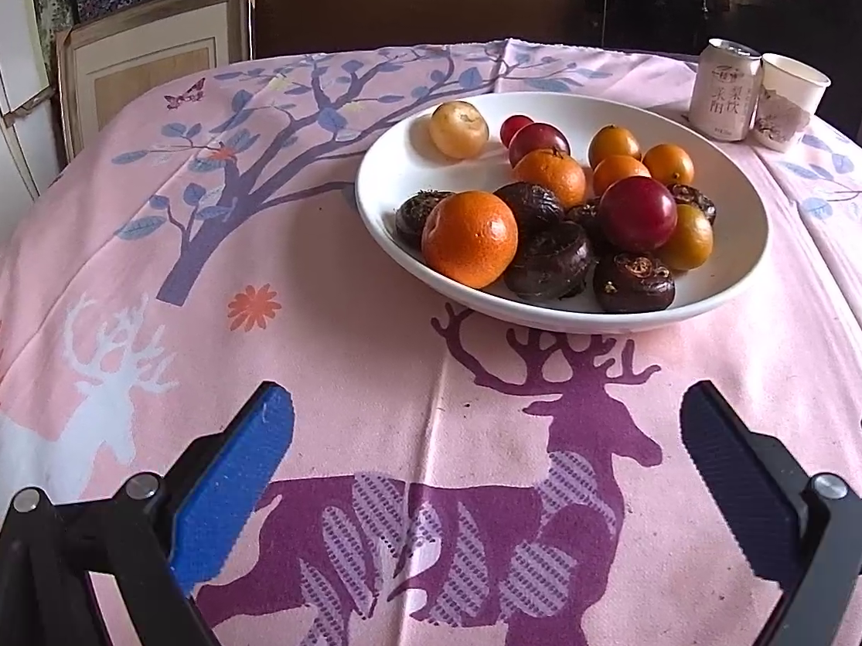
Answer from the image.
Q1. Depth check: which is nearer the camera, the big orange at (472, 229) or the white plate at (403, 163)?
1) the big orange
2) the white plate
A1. 1

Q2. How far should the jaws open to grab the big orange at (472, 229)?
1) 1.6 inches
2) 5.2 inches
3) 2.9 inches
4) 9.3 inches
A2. 1

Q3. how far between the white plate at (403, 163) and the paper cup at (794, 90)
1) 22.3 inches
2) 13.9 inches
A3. 2

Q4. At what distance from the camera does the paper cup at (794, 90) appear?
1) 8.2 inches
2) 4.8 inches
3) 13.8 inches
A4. 3

